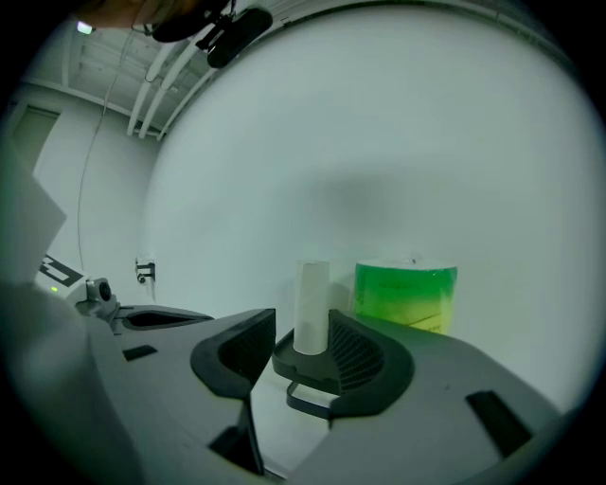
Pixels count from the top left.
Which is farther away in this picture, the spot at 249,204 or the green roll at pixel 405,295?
the spot at 249,204

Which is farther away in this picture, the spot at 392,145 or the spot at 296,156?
the spot at 296,156

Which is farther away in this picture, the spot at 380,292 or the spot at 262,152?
the spot at 262,152

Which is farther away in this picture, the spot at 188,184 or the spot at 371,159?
the spot at 188,184

